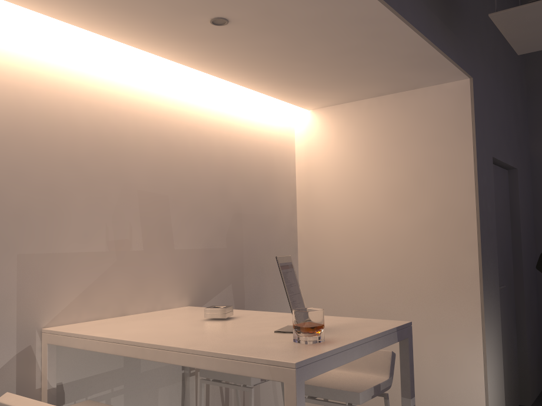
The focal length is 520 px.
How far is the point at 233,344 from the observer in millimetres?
2032

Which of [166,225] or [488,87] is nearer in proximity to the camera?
[166,225]

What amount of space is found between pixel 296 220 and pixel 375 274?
33.0 inches

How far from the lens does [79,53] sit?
2849 millimetres

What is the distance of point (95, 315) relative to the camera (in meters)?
2.81

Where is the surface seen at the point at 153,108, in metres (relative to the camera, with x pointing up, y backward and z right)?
(0.58, -3.24, -0.72)

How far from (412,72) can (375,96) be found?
575mm

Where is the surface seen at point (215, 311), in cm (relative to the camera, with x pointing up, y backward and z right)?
(-56, -269, -29)

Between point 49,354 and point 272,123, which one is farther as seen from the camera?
point 272,123

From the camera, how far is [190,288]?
11.1ft

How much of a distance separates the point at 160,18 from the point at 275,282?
2.26 m

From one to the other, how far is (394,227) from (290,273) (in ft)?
5.82

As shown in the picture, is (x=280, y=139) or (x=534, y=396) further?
(x=534, y=396)

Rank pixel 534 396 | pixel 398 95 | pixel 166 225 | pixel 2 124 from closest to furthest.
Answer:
pixel 2 124
pixel 166 225
pixel 398 95
pixel 534 396

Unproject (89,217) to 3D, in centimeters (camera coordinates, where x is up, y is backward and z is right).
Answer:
(-8, -282, -98)

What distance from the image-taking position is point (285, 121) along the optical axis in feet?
14.4

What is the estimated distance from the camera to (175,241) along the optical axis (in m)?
3.31

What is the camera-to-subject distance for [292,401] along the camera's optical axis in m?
1.68

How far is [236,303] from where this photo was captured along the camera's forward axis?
3741mm

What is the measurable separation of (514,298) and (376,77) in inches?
97.6

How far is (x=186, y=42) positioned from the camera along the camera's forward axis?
2.90 m

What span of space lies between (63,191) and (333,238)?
7.28ft

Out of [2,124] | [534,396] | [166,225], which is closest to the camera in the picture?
[2,124]
